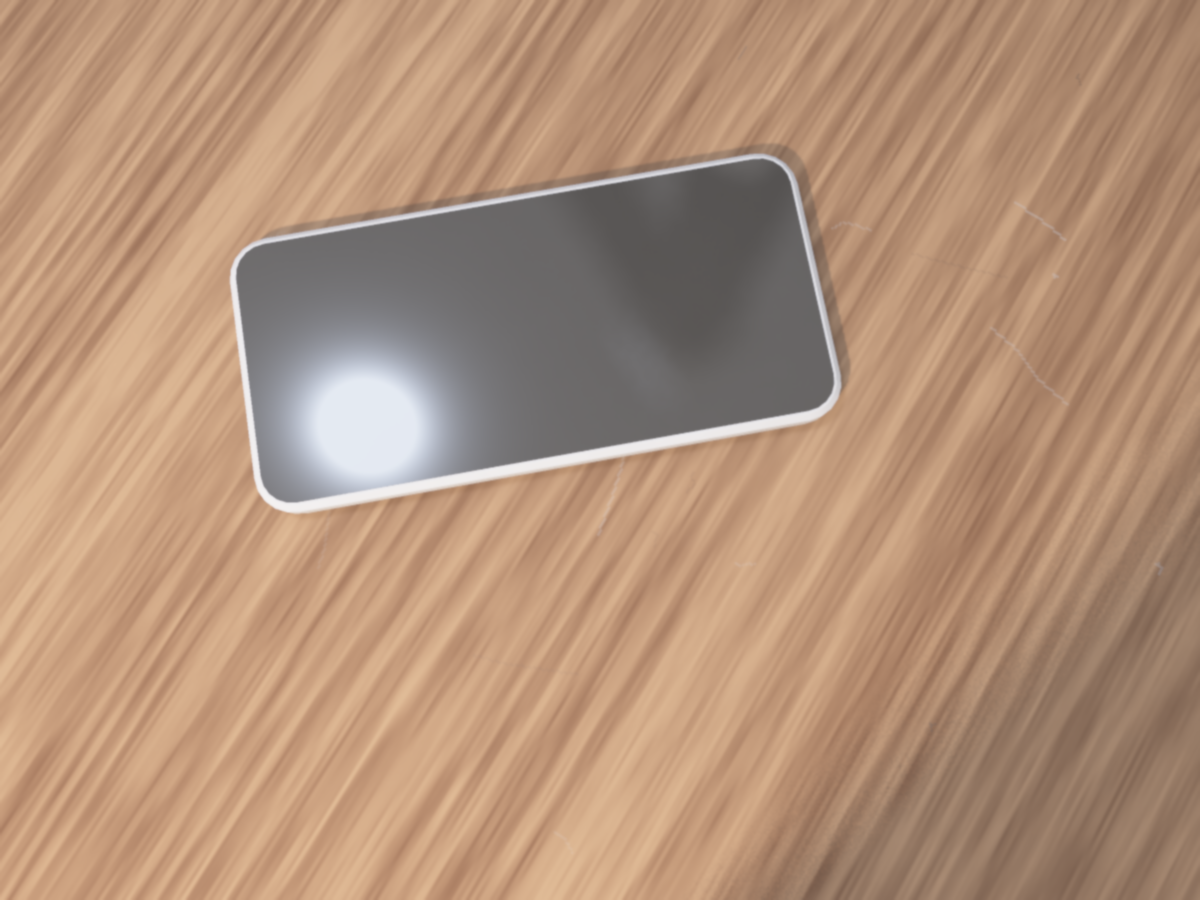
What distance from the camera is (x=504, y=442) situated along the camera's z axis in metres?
0.22

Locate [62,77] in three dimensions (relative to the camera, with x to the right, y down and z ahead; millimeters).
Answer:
(-147, -102, 244)

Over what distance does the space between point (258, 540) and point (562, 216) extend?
0.11 meters

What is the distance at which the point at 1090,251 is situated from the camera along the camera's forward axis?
23.4 cm

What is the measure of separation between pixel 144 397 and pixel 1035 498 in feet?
0.75

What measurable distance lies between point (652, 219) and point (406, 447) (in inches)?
3.33

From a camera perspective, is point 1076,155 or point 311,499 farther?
point 1076,155

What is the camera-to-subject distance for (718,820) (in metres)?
0.21

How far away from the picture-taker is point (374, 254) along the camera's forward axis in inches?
8.93

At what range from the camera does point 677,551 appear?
224mm

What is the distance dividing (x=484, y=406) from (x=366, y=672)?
7.2 centimetres

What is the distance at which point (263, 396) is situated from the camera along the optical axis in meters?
0.22

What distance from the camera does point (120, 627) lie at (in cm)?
22.2

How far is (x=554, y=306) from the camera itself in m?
0.23

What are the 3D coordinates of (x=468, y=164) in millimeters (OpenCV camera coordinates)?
(-35, -76, 239)

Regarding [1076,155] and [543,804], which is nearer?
[543,804]

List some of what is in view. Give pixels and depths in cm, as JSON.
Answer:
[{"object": "phone", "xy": [530, 333], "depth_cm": 22.4}]

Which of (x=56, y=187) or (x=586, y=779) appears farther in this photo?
(x=56, y=187)
